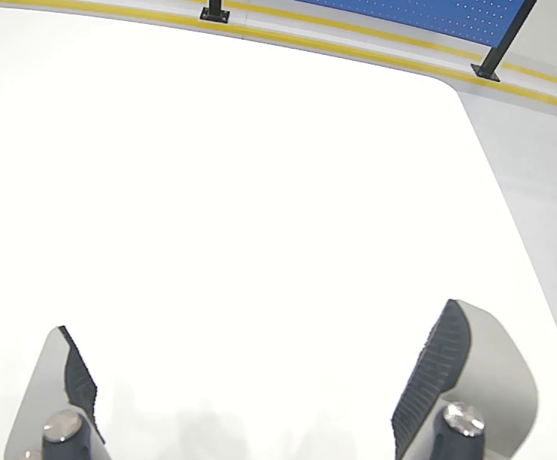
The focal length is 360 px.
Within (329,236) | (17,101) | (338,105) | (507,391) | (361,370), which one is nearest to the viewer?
(507,391)

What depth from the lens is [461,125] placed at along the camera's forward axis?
418 millimetres

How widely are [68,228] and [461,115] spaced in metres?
0.415

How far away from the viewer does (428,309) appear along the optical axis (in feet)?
0.796

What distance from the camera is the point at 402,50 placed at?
203.1 centimetres

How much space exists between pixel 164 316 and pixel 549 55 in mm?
2648

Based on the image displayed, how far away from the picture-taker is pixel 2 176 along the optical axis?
265mm

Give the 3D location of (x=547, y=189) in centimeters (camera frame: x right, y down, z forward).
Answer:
(117.2, -17.4, 163.3)

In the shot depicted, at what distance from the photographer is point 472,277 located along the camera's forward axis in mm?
269

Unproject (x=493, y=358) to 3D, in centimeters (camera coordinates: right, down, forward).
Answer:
(4.7, 2.9, 7.8)

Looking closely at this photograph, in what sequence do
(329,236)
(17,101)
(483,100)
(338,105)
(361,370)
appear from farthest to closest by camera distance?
(483,100) → (338,105) → (17,101) → (329,236) → (361,370)

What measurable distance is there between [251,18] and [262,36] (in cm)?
12.8

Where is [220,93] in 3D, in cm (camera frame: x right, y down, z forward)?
(-6.0, -13.2, 38.0)

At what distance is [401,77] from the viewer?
469 millimetres

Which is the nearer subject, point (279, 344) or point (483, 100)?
point (279, 344)

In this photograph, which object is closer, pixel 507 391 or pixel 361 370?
pixel 507 391

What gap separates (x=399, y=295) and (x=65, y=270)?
0.710 feet

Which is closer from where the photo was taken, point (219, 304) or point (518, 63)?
point (219, 304)

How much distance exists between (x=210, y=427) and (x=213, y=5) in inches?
70.44

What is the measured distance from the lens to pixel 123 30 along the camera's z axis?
425 mm

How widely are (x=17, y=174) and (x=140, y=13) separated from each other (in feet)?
5.263

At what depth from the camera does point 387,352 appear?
216mm

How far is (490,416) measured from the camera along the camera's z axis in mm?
73
